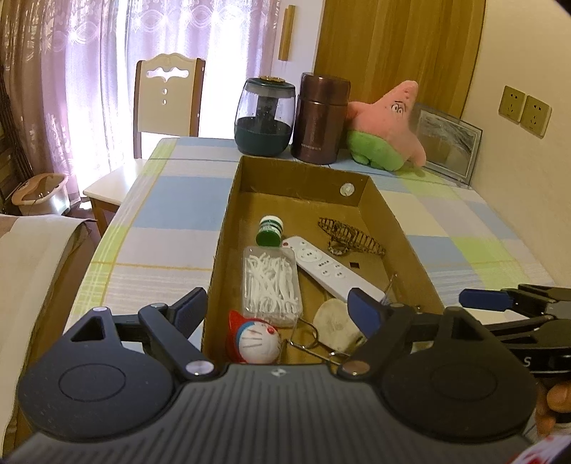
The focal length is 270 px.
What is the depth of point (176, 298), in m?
0.256
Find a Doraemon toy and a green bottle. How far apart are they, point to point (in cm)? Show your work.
Doraemon toy: at (257, 339), depth ~ 18.8 cm
Green bottle: at (271, 230), depth ~ 32.0 cm
Gap across the image ~ 8.1 cm
Depth gap = 32.0 - 18.8 = 13.2 cm
Straight-line distance = sqrt(gap across the image**2 + depth gap**2) = sqrt(8.1**2 + 13.2**2) = 15.5 cm
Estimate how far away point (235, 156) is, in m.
0.540
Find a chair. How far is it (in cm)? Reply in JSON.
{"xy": [166, 100], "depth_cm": 104.3}
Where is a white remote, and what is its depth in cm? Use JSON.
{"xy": [328, 271], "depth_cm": 28.8}
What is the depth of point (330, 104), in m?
0.506
